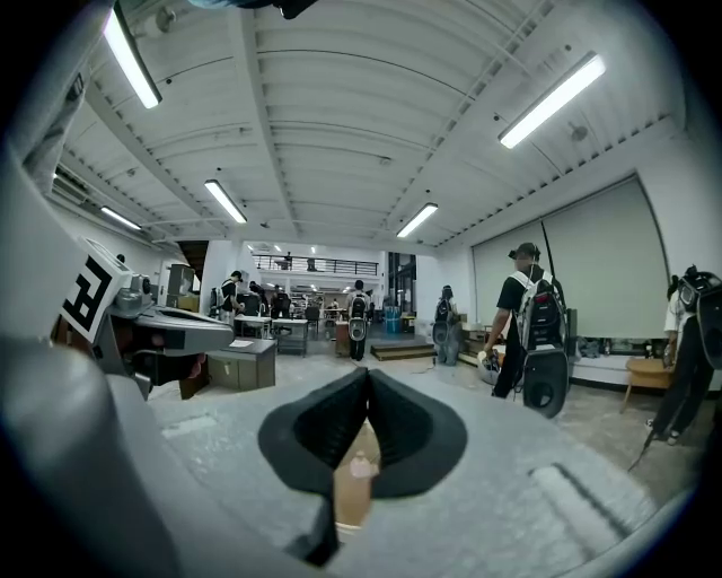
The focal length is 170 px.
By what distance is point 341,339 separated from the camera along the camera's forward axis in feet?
12.571

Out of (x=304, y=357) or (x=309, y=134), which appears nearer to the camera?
(x=309, y=134)

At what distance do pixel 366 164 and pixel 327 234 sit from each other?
246.3 centimetres

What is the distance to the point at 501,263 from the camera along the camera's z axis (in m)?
2.981

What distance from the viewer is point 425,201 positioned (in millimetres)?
2758

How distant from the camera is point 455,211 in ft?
9.807

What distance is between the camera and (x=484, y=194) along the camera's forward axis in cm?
234.1

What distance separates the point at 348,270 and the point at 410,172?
13.266 feet

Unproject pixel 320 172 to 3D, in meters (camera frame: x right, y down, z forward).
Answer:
(-0.629, -1.562, 2.108)

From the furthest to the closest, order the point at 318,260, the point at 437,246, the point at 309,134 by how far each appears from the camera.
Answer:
the point at 318,260 → the point at 437,246 → the point at 309,134

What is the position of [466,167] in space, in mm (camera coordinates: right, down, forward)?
(1377, -1571, 1850)

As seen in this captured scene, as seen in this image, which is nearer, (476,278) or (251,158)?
(251,158)

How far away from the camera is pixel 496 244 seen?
10.070ft

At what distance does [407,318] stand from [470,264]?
2.923m

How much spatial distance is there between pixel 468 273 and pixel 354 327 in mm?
2920

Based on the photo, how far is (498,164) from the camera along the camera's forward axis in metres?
1.643

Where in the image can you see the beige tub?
(358, 475)

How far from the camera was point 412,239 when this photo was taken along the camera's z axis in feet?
14.917
